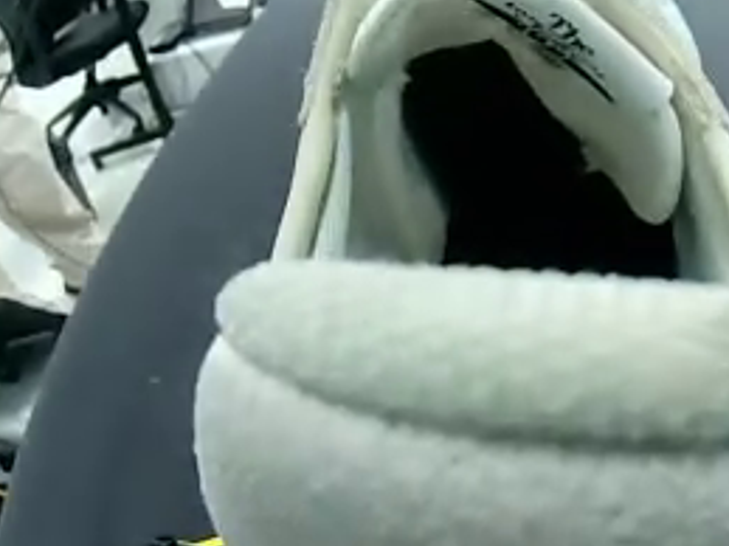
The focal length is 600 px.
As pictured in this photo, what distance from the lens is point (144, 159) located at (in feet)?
6.470

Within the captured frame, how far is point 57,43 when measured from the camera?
198.8cm

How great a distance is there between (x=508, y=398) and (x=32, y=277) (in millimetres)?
1713

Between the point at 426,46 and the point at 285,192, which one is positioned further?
the point at 285,192

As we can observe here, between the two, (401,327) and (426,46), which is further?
(426,46)

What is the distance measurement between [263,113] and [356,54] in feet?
0.748

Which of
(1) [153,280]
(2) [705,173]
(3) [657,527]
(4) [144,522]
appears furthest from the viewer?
(1) [153,280]

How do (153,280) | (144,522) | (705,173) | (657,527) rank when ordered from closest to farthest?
(657,527) < (705,173) < (144,522) < (153,280)

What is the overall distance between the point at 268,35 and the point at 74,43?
193.5 centimetres

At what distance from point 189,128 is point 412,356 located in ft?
1.007

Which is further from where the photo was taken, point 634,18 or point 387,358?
point 634,18

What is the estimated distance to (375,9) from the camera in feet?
0.291

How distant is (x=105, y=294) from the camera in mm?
233

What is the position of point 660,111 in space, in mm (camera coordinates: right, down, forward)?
(44, -26, 81)

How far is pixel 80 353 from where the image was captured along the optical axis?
213 mm

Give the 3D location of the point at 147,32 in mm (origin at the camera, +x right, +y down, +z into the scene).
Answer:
(-840, -853, 1963)

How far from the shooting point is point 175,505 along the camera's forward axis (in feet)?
0.513

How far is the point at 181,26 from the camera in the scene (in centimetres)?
180.0

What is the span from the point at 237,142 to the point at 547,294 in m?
0.270

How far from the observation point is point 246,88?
336 millimetres

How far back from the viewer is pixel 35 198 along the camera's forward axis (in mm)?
1186

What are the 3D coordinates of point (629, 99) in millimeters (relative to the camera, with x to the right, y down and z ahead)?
(39, -27, 82)

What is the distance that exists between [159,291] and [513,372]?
8.11 inches
